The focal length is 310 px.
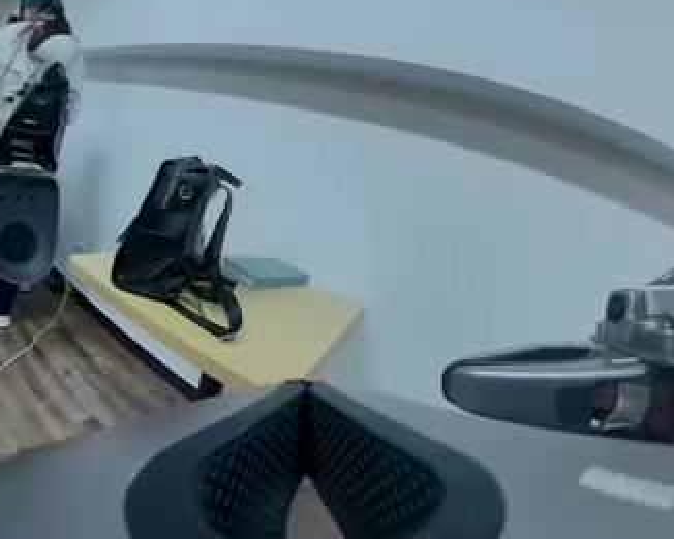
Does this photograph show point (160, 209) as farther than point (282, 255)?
No

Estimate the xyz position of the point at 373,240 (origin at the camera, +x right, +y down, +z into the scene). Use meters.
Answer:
(0.115, -0.090, 0.978)

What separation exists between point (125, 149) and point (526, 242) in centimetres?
168.4

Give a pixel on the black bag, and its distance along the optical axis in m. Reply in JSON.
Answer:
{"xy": [180, 238], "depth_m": 0.546}

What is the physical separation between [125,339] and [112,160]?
917 mm

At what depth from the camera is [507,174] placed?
85.0 centimetres

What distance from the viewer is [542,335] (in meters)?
0.873

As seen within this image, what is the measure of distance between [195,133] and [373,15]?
0.806 metres

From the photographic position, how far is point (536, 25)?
2.143ft

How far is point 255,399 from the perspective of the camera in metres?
0.099

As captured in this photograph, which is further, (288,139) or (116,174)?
(116,174)

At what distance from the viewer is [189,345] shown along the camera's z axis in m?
0.480

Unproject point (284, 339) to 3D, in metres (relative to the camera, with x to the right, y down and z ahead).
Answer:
(-0.105, 0.144, 0.623)

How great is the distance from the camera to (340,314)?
0.863 metres

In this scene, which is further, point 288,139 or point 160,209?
point 288,139

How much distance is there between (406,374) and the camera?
997mm

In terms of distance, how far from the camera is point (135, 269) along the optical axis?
53.2 centimetres

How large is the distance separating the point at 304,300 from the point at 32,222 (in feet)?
3.674
